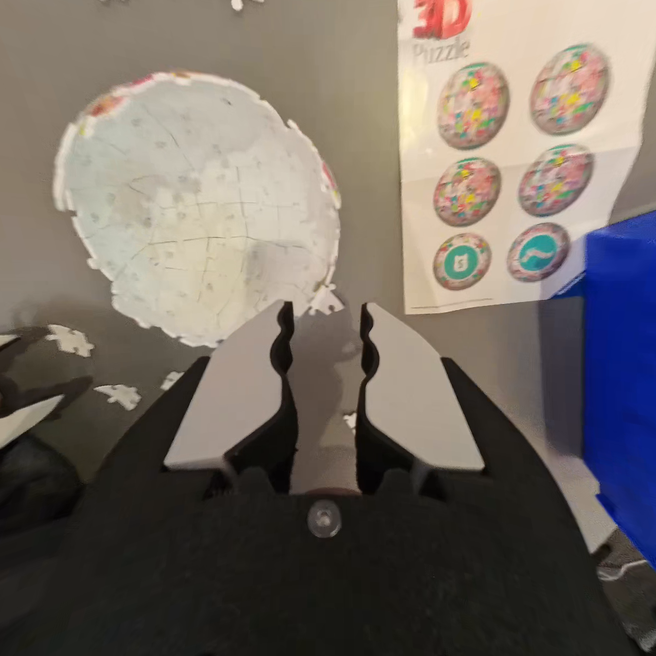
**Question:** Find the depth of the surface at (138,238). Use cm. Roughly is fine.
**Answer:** Roughly 15 cm.

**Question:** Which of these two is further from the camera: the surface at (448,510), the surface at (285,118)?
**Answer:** The surface at (285,118).

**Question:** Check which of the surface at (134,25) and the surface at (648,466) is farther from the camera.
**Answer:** The surface at (648,466).

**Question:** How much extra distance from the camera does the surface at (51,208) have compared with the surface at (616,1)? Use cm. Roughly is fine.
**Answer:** Roughly 6 cm.

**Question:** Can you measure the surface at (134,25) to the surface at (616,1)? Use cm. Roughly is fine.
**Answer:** Roughly 28 cm.

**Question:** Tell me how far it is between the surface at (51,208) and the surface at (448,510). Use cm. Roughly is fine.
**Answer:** Roughly 32 cm.

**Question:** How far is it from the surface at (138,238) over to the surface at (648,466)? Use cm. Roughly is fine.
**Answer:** Roughly 38 cm.

